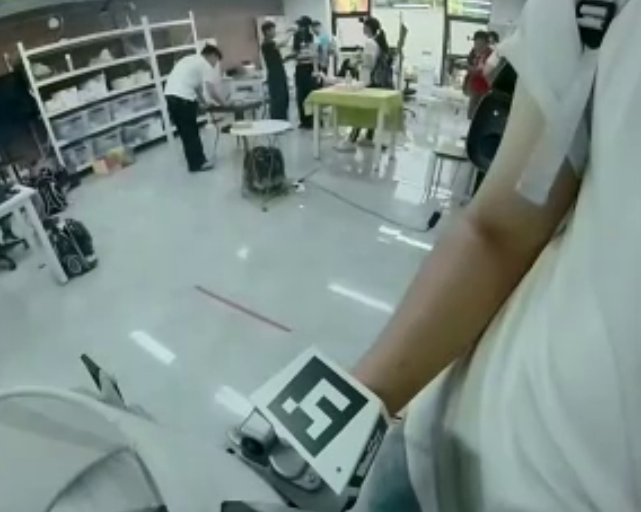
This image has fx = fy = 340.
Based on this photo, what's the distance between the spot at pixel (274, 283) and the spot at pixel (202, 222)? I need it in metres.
My estimate is 1.05 meters.
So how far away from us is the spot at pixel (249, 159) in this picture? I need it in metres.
It's about 3.13 meters away.
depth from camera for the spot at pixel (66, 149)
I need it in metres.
Roughly 3.64 meters.
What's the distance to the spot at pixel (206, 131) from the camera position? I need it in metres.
Around 4.61 meters.
